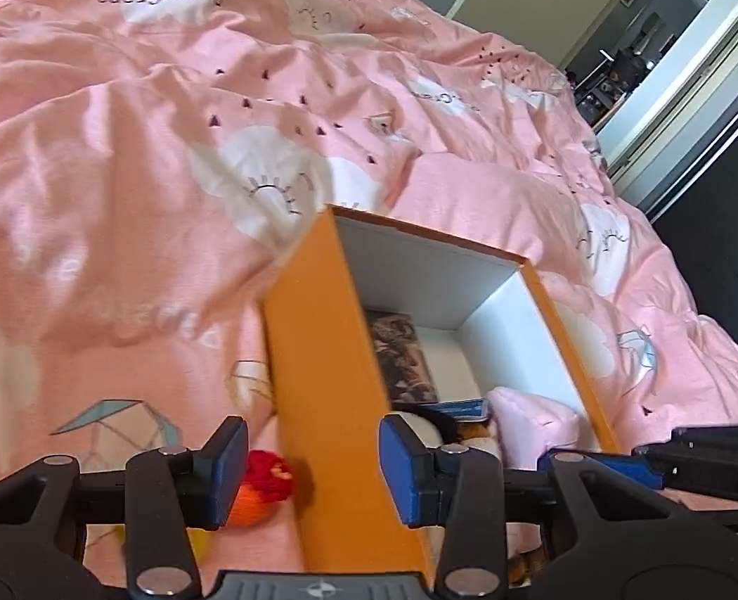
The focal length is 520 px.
What's the depth to the knitted toy located at <263, 488>?
Answer:
Depth: 11.3 in.
What is the distance between the box wall located at <325, 397> and the knitted toy located at <263, 488>, measured point to point?
Answer:
Estimated: 2.6 in.
i need the depth for the box wall located at <325, 397>
Answer:
Somewhere near 12.0 in.
Could you estimate how far the surface at <443, 112> is from the camera?
Answer:
The depth is 34.4 in.
